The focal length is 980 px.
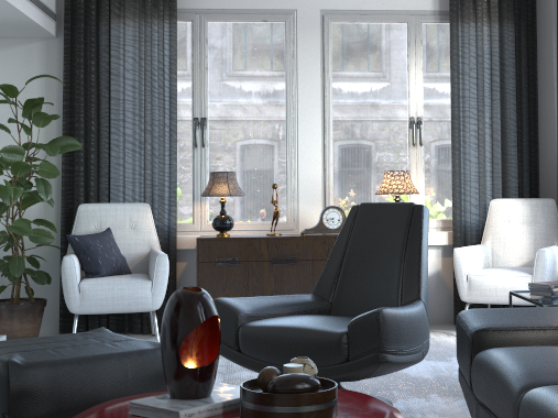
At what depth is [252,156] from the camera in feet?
21.1

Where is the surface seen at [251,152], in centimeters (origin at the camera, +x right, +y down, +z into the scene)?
(-18, -37, 643)

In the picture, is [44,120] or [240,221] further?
[240,221]

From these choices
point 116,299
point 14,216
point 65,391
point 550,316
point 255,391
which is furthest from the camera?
point 14,216

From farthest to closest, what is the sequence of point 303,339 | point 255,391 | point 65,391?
1. point 303,339
2. point 65,391
3. point 255,391

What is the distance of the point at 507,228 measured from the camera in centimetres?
613

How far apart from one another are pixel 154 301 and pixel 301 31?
2036 mm

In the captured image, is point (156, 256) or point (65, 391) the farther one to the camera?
point (156, 256)

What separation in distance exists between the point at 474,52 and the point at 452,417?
3.24 m

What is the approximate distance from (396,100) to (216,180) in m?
1.36

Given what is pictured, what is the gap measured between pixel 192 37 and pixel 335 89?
3.26 ft

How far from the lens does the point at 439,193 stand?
6442mm

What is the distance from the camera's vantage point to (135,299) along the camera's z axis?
5.63 meters

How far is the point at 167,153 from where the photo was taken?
6.31 meters

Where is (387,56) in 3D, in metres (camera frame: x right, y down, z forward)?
(0.73, -1.02, 6.43)

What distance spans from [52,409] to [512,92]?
4.16 metres

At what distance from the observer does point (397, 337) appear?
3.51 meters

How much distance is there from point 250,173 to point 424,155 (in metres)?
1.16

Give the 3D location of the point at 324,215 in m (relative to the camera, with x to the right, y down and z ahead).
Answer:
(0.28, 0.04, 6.02)

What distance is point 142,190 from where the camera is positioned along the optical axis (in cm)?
626

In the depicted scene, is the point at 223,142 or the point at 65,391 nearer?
the point at 65,391

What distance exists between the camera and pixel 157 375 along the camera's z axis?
3.24 meters

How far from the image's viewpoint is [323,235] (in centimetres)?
593
